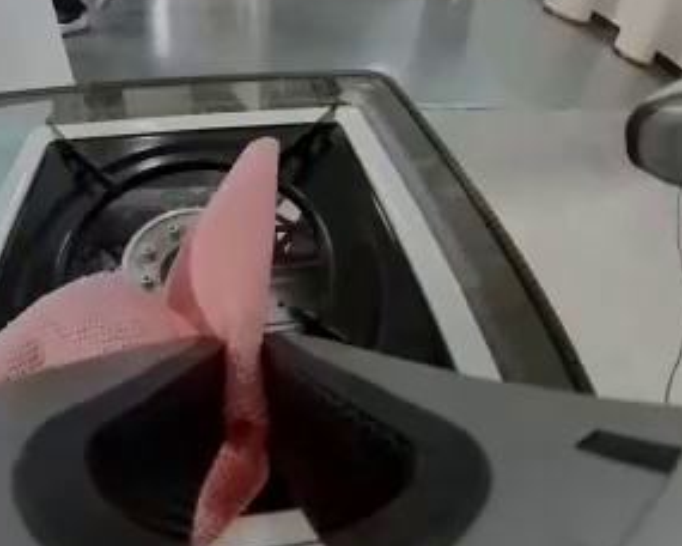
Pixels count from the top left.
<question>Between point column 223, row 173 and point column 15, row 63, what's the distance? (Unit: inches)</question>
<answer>That's roughly 30.3 in.</answer>
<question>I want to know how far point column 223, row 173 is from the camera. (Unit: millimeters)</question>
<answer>Maybe 197 mm.</answer>
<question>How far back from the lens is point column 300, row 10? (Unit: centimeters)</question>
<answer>I'd estimate 157.2 cm.</answer>
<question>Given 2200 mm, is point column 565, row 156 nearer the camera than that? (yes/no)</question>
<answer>Yes</answer>
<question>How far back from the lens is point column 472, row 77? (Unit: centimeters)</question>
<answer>I'd estimate 143.4 cm.</answer>
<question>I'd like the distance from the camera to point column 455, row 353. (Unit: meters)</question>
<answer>The depth is 0.173 m.</answer>
